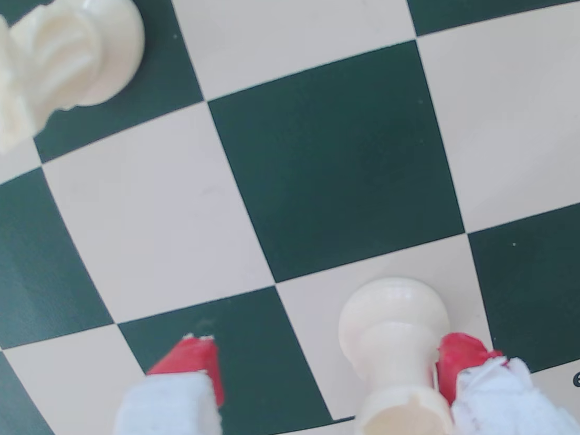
Question: What distance separates the spot at (468, 84) from the camera?
A) 0.052 metres B) 0.103 metres
Answer: B

Question: does the spot at (536, 21) sit closer to the lens than the spot at (293, 347) does
A) No B) Yes
Answer: B

Question: Let me know the depth of the spot at (365, 258).
A) 0.118 metres B) 0.065 metres
Answer: A

